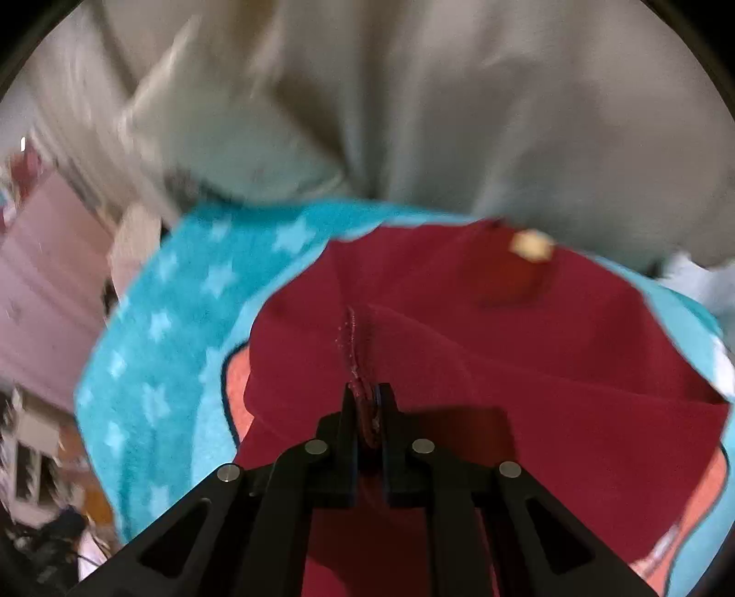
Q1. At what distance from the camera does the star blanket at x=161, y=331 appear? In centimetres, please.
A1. Somewhere near 30.5 cm.

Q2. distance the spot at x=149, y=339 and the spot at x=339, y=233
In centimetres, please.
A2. About 29.7 cm, straight-line.

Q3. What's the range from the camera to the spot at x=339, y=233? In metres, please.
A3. Roughly 0.306 m.

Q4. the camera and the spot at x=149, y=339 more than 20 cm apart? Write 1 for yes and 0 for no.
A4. 1

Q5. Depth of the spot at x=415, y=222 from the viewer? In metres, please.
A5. It's about 0.286 m away.

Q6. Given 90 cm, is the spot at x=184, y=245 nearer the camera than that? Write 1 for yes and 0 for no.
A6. 1

